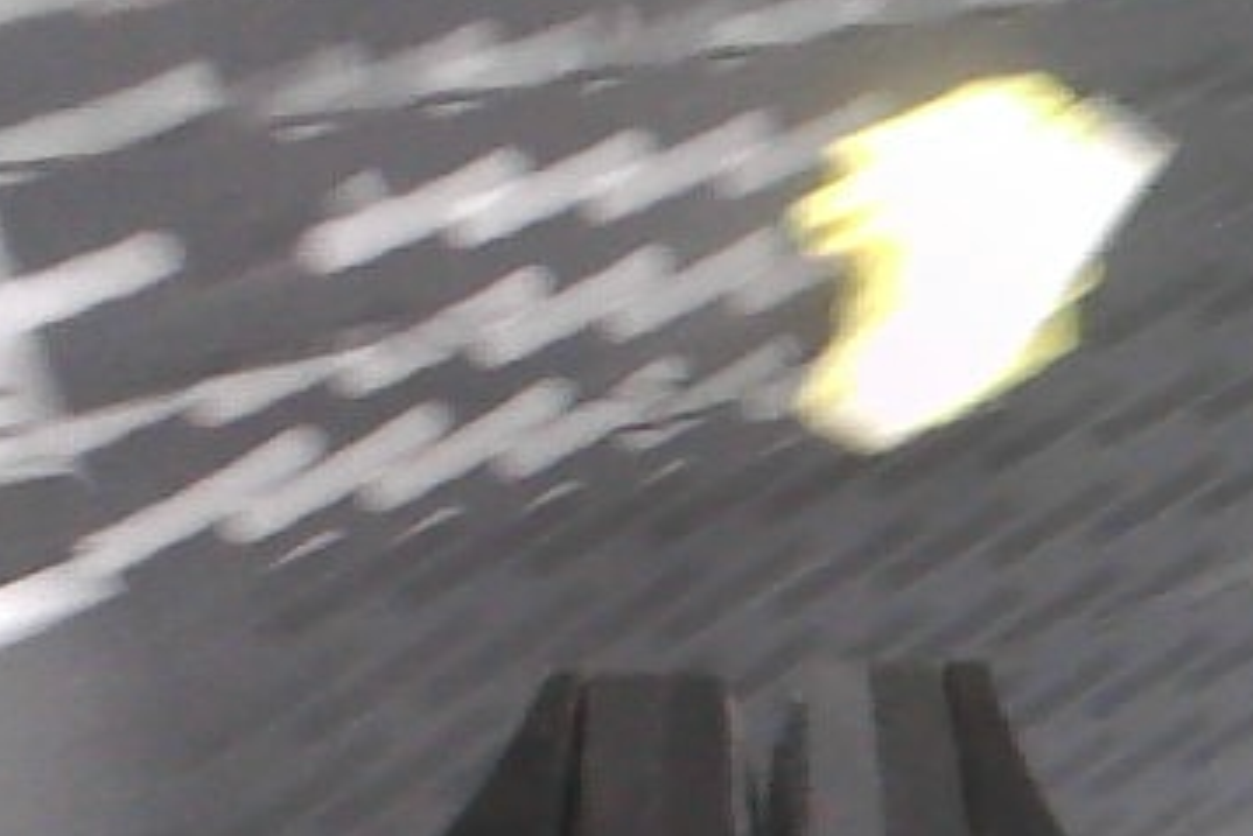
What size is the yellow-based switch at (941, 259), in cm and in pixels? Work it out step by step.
Physical size ≈ 5.8 cm
Opposite edges: (847, 445), (1036, 74)
Apparent size = √((1036 - 847)² + (445 - 74)²) = 416 px
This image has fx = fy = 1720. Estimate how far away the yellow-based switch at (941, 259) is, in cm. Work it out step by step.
Distance from the camera = focal length · physical size / apparent size = 1720 · 5.8 / 416 = 24.0 cm
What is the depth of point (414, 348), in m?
0.224
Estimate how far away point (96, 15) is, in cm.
19.6
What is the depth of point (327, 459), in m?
0.225
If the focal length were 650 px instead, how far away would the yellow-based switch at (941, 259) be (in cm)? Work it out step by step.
Distance from the camera = focal length · physical size / apparent size = 650 · 5.8 / 416 = 9.1 cm
